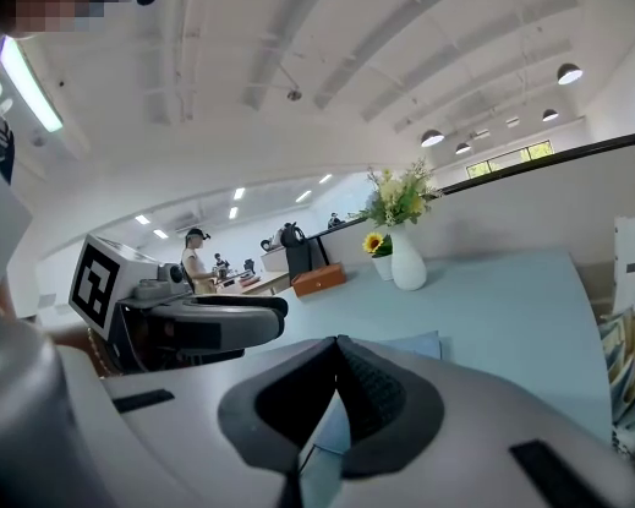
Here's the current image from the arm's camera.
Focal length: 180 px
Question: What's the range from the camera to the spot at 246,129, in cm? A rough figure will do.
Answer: 266 cm

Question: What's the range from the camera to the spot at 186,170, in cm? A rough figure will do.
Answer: 224 cm

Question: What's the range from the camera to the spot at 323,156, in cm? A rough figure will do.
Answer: 334 cm

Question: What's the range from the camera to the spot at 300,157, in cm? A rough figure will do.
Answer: 311 cm

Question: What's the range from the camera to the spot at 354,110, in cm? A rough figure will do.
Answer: 349 cm

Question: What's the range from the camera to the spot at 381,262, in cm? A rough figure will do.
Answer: 63 cm

